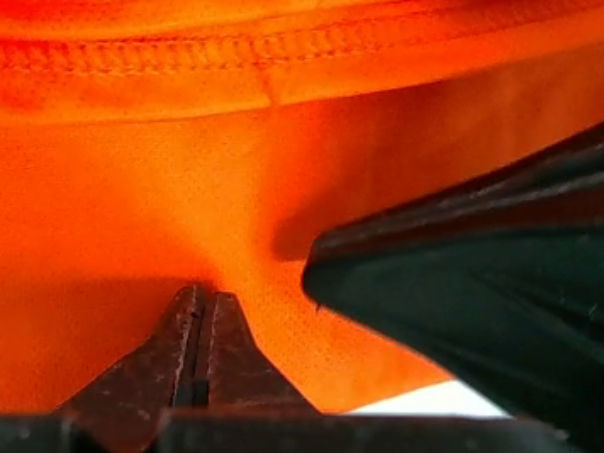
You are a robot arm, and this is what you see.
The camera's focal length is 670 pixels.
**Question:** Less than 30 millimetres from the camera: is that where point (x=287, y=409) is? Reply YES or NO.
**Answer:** NO

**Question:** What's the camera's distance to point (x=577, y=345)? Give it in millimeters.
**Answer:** 127 millimetres

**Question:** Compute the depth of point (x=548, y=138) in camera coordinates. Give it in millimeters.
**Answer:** 181 millimetres

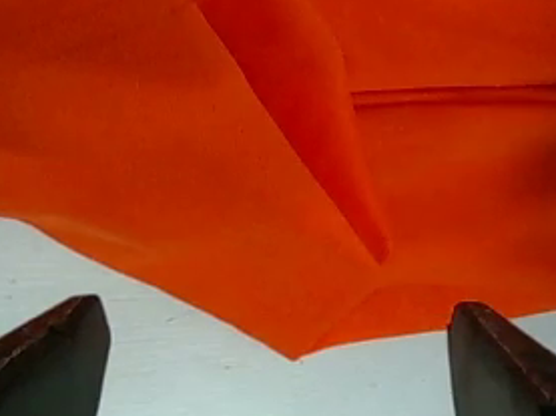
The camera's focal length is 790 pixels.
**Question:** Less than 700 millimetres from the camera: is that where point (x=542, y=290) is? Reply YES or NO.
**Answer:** YES

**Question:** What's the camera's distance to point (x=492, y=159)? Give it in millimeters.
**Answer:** 284 millimetres

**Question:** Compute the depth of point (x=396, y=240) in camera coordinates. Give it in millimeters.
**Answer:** 288 millimetres

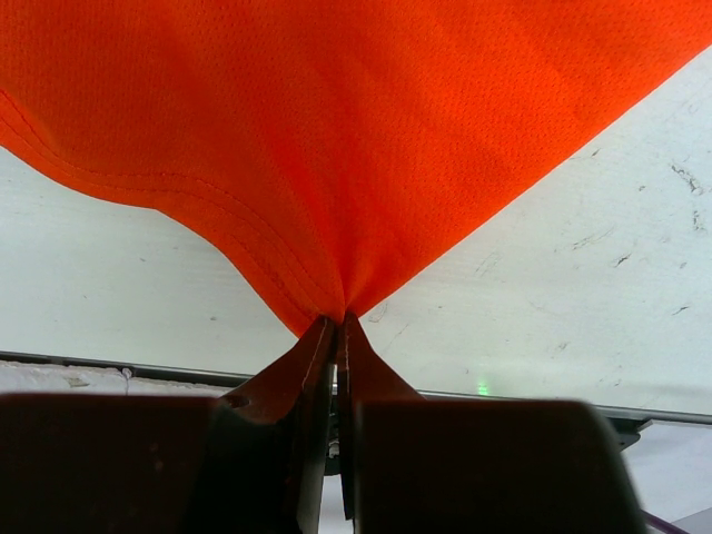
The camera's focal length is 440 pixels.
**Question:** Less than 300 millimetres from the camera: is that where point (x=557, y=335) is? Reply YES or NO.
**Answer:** YES

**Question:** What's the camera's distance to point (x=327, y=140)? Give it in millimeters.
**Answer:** 116 millimetres

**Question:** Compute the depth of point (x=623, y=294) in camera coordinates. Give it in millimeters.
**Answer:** 180 millimetres

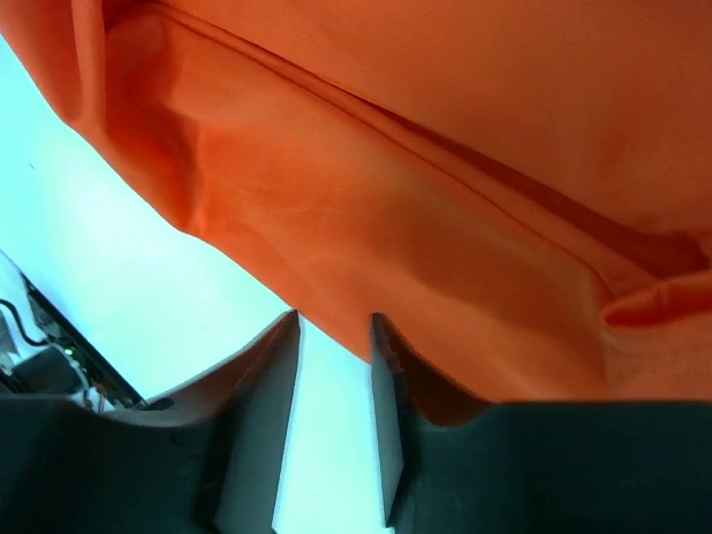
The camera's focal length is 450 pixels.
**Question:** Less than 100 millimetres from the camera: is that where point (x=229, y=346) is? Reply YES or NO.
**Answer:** NO

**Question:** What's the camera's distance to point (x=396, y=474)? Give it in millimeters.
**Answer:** 75 millimetres

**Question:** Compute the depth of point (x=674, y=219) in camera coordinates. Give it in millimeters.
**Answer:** 108 millimetres

